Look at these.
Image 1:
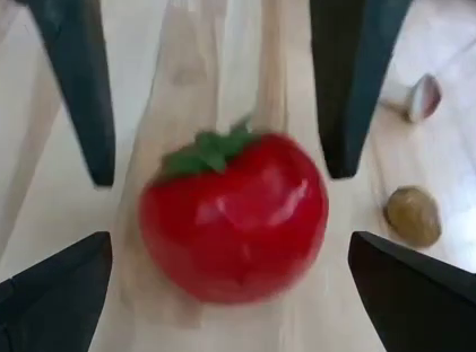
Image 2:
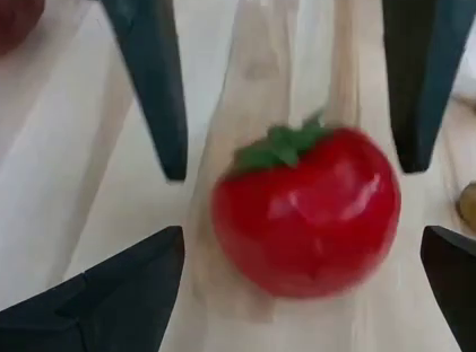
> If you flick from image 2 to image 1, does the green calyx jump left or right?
Left
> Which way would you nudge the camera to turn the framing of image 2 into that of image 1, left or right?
Right
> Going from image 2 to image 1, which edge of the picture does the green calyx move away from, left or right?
Right
